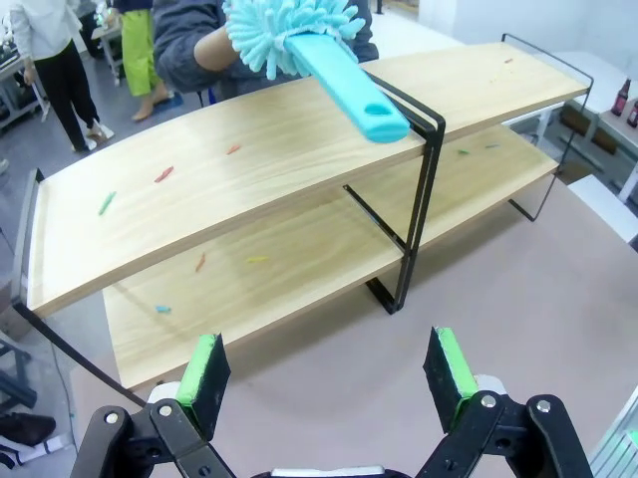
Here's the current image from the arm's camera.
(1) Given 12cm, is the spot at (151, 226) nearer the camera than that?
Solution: no
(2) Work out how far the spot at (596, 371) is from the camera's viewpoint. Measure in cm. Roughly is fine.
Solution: about 49cm
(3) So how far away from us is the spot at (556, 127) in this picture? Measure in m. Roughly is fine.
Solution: about 2.48m
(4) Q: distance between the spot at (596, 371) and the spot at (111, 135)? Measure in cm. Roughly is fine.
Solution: about 347cm
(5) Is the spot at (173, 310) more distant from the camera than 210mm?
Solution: yes
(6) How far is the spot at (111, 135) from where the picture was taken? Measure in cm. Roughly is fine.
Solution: about 275cm
